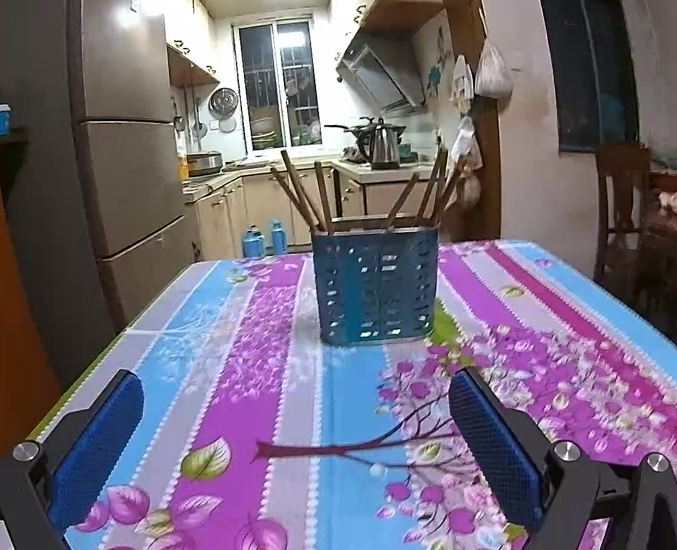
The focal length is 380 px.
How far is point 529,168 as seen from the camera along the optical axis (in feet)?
5.076

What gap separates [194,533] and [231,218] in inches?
97.23

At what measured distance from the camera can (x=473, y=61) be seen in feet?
4.733

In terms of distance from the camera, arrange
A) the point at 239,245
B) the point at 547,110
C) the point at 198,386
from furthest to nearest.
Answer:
the point at 239,245
the point at 547,110
the point at 198,386

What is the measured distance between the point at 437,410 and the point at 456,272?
370 mm

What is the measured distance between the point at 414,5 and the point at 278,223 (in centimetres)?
214.5

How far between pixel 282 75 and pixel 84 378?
144.22 inches

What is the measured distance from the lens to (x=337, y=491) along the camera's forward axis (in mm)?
263

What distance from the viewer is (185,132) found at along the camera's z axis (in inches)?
122.72

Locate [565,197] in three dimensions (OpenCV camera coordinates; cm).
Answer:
(114.4, -36.7, 162.4)

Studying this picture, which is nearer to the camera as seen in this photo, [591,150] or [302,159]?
[591,150]

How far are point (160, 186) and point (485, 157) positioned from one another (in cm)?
135.3

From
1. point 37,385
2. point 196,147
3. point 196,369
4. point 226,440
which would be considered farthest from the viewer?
point 196,147

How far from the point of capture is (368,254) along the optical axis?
426 millimetres

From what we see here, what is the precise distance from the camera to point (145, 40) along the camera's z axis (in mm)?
948

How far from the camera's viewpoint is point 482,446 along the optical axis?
0.092m

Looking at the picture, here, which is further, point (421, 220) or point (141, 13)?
point (141, 13)

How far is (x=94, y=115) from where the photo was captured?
73.3cm

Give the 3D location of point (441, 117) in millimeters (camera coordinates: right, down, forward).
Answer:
(625, -907, 2030)

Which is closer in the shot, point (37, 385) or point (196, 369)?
point (196, 369)

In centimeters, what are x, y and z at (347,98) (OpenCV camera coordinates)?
(11.6, -170.1, 339.3)

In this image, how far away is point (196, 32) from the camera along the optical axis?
2.358 meters

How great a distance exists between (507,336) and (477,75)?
1.366m
